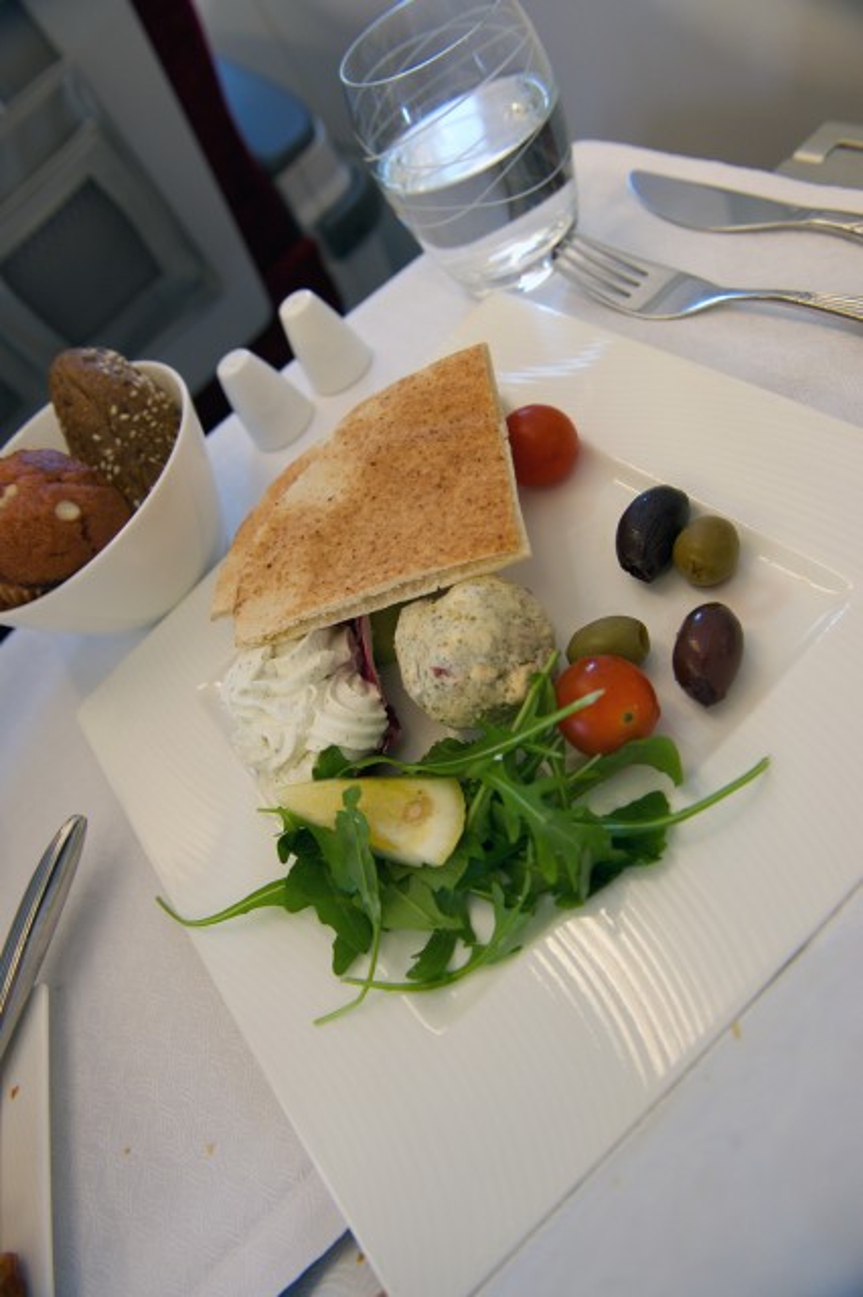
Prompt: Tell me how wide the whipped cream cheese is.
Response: About 0.043 metres

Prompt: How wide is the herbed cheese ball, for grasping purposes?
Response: About 0.044 metres

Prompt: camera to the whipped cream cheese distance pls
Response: About 0.344 metres

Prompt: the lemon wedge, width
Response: About 0.021 metres

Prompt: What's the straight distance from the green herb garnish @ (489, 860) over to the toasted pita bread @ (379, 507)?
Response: About 0.118 metres

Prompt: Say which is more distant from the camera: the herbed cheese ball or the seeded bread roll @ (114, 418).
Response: The seeded bread roll

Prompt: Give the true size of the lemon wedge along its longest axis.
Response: About 0.049 metres

